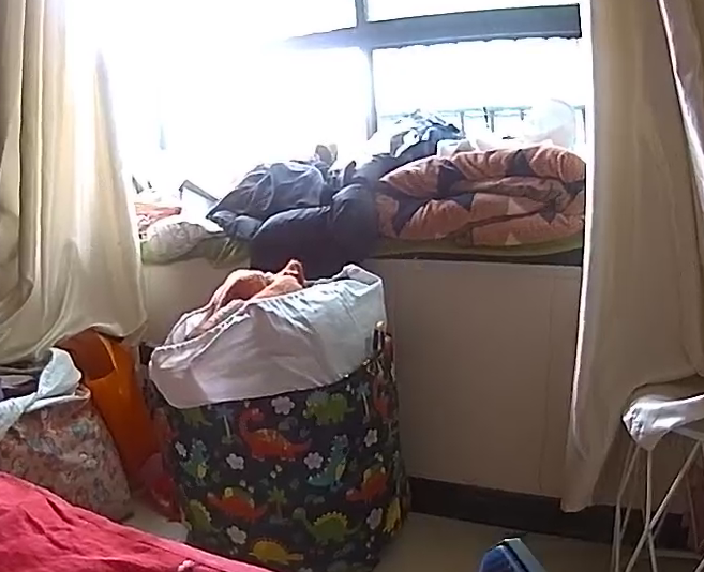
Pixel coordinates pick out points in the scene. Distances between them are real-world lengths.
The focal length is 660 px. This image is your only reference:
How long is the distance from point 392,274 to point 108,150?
36.33 inches

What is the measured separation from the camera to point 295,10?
2454 mm

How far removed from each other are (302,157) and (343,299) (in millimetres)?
784

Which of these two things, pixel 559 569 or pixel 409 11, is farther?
pixel 409 11

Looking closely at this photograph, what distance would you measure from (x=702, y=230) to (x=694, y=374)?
29.0 cm

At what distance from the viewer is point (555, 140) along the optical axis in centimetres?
153.7

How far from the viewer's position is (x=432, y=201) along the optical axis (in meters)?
1.600

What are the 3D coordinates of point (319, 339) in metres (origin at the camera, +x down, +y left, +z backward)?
(0.102, 0.062, -1.272)

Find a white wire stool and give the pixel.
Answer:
(700, 505)

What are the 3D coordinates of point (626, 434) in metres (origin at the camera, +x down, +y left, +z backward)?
(0.287, -0.586, -1.270)

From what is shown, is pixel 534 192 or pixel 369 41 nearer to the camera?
pixel 534 192

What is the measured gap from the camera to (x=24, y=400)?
1.380 meters

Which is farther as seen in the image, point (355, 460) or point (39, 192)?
point (39, 192)

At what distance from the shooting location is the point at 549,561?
1358 mm

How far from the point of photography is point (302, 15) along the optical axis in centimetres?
244.3

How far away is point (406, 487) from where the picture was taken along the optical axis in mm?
1499

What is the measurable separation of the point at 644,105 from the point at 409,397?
0.882 metres

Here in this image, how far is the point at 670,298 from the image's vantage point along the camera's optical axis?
4.011ft
